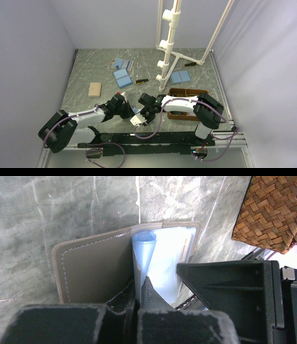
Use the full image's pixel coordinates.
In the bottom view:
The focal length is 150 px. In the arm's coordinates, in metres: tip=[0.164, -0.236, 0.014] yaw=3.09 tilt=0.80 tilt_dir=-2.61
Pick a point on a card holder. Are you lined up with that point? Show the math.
Card holder: at (94, 267)
Spot straight below the gripper: (138, 275)
Offset right in the image: about -0.041 m
Offset up in the image: about 0.026 m
Image right, in the arm's axes = (cos(yaw), sin(yaw)) = (cos(3.09), sin(3.09)) = (-0.999, 0.052)
Image up, in the arm's axes = (-sin(yaw), cos(yaw)) = (-0.052, -0.999)
Move = offset right * image right + offset up * image up = -0.041 * (-0.999, 0.052) + 0.026 * (-0.052, -0.999) = (0.040, -0.028) m
New position = tip + move = (0.164, -0.236) + (0.040, -0.028) = (0.204, -0.264) m
Length of the move = sqrt(0.040^2 + (-0.028)^2) = 0.049 m
Lined up (within 0.02 m)? 0.049 >= 0.02, so no
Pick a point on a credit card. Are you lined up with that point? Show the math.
Credit card: at (186, 246)
Spot straight below the gripper: (138, 275)
Offset right in the image: about 0.067 m
Offset up in the image: about 0.017 m
Image right, in the arm's axes = (cos(yaw), sin(yaw)) = (cos(3.09), sin(3.09)) = (-0.999, 0.052)
Image up, in the arm's axes = (-sin(yaw), cos(yaw)) = (-0.052, -0.999)
Move = offset right * image right + offset up * image up = 0.067 * (-0.999, 0.052) + 0.017 * (-0.052, -0.999) = (-0.068, -0.013) m
New position = tip + move = (0.164, -0.236) + (-0.068, -0.013) = (0.096, -0.249) m
Length of the move = sqrt((-0.068)^2 + (-0.013)^2) = 0.069 m
Lined up (within 0.02 m)? 0.069 >= 0.02, so no
